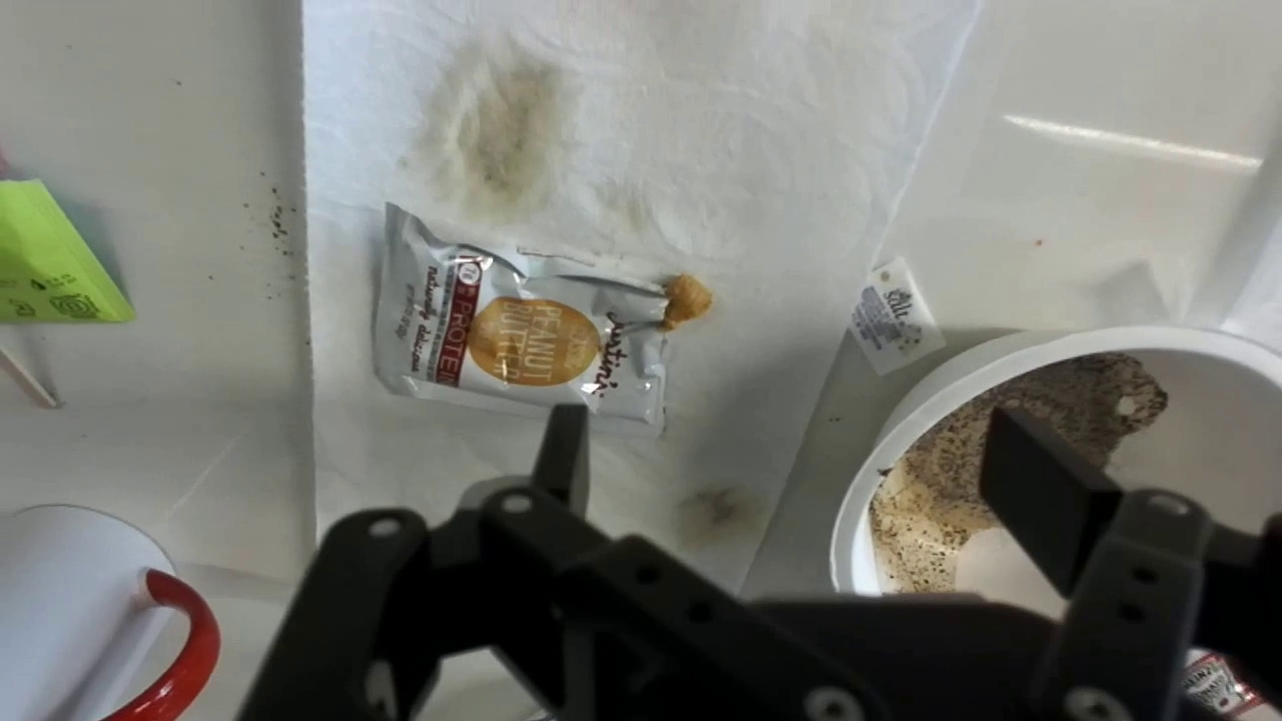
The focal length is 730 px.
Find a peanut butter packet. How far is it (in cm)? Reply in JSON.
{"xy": [531, 344], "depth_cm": 25.3}
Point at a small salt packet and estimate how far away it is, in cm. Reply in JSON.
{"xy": [894, 319], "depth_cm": 25.4}
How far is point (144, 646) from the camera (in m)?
0.29
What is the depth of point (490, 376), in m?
0.26
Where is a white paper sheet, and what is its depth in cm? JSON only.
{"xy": [741, 150], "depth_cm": 22.6}
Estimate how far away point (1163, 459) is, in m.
0.27
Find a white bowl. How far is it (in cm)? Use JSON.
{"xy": [1212, 432], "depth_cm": 24.7}
